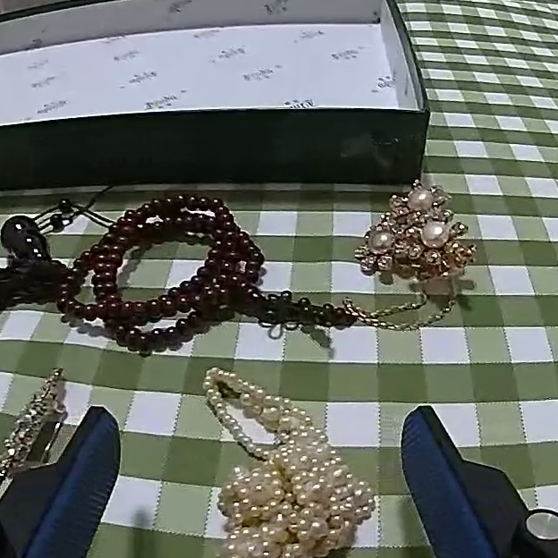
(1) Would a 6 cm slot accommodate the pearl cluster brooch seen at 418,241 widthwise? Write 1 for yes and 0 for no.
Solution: 1
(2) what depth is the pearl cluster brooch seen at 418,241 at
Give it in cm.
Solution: 18.0 cm
